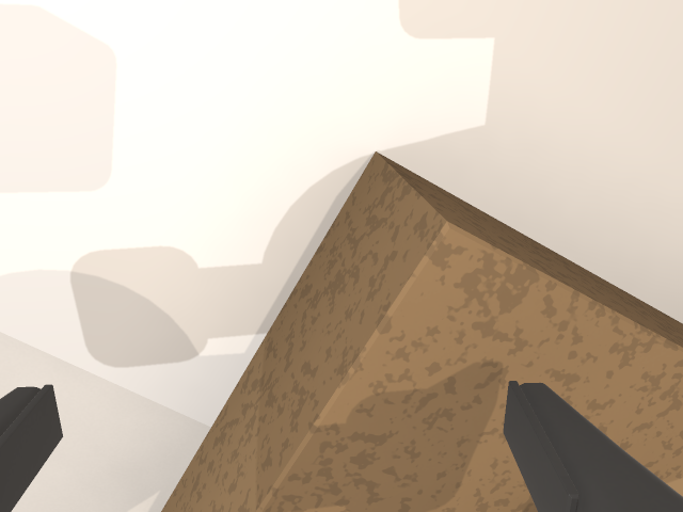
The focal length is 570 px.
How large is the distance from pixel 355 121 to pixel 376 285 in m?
0.05

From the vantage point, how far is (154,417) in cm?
17.4

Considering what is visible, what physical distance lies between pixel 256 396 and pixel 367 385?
0.05m

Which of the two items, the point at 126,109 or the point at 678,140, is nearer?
the point at 126,109

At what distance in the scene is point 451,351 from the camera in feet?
0.38

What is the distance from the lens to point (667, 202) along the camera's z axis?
177 millimetres

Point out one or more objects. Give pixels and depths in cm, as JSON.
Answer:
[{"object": "box", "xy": [431, 366], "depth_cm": 11.7}]

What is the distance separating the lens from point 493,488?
13.7 cm

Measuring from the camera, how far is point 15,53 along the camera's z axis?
0.410ft

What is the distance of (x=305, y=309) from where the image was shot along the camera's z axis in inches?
5.82

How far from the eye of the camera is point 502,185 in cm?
16.3

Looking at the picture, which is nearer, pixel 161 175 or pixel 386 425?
pixel 386 425

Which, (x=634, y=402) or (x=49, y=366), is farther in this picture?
(x=49, y=366)

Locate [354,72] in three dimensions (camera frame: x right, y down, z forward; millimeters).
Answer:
(3, -45, 141)

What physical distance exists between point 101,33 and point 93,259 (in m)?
0.06

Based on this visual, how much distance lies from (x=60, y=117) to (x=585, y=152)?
5.44 inches

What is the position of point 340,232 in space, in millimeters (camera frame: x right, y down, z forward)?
(0, -6, 148)

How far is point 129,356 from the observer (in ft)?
0.53
